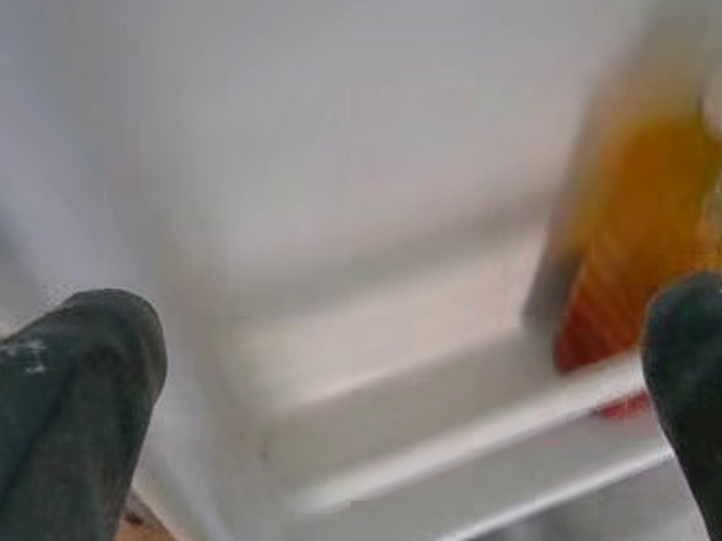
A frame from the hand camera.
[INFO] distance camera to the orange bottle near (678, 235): 29.5 centimetres
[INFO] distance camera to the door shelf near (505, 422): 29.9 centimetres
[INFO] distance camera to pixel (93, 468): 7.7 centimetres
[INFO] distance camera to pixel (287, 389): 36.4 centimetres
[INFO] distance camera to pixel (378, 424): 38.1 centimetres
